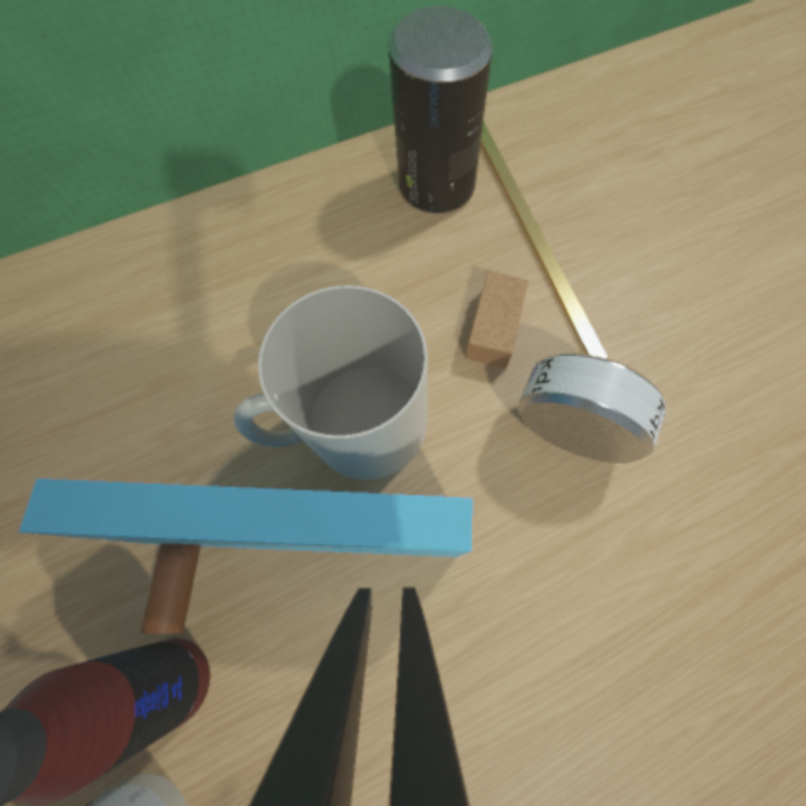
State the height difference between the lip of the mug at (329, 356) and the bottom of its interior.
10.2 cm.

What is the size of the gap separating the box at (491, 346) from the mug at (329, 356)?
4.4 cm.

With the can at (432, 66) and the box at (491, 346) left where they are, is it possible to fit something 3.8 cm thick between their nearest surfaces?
Yes.

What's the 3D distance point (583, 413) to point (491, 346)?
9.1 cm.

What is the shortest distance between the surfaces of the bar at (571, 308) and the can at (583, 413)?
2.2 cm.

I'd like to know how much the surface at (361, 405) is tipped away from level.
0°.

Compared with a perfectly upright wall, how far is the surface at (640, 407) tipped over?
64°.

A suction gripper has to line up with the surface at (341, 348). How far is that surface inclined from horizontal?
90°.

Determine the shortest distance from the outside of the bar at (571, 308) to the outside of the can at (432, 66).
2.0 cm.

